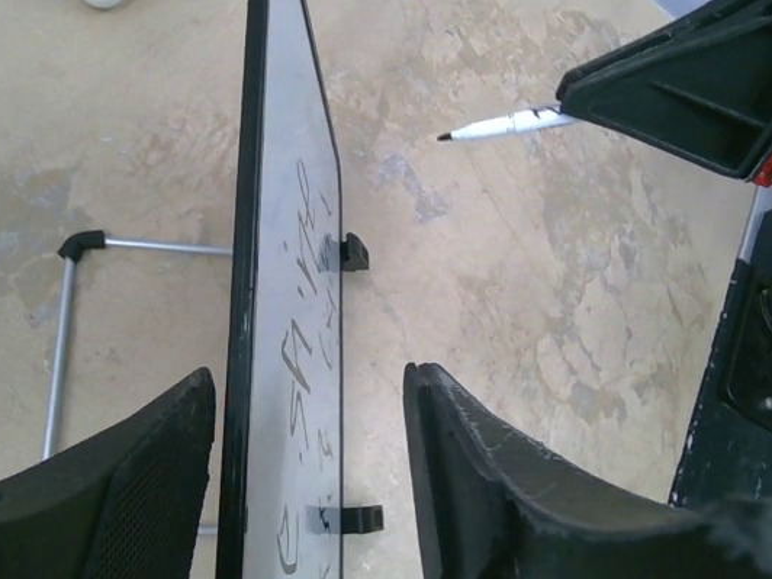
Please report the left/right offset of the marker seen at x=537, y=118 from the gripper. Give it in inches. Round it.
4 in right
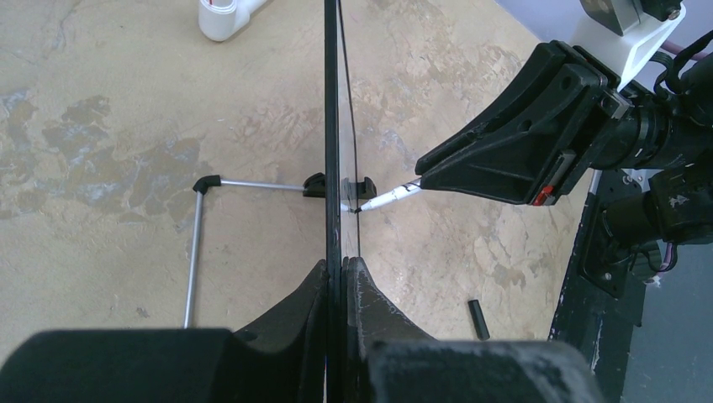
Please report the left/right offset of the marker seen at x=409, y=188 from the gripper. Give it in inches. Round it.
2 in right
